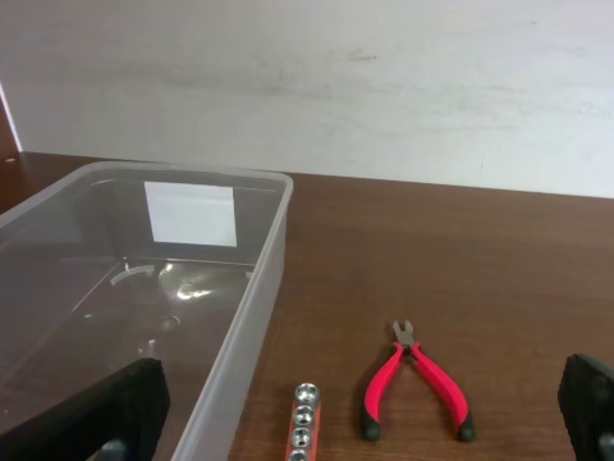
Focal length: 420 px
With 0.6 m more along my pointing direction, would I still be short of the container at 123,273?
No.

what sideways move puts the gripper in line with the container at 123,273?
0.231 m left.

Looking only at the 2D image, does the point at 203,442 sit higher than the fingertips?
No.

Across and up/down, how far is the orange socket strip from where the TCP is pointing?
0.038 m left and 0.145 m down.

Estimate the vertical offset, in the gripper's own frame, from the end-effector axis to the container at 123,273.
0.137 m down.

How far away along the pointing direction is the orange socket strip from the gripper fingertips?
0.109 m.

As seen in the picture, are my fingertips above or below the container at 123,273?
Below.

